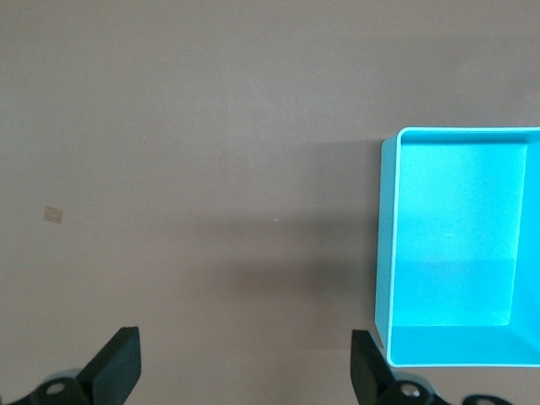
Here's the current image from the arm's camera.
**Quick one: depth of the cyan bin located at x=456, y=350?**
0.508 m

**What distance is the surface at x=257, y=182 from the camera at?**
0.554 m

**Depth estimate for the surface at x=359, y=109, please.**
0.535 m

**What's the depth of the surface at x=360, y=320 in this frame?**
0.578 m

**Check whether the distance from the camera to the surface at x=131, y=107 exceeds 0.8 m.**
no

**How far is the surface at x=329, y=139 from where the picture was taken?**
0.542 m

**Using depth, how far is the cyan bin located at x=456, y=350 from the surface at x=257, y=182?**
0.381 m

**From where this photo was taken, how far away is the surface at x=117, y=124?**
0.548 m

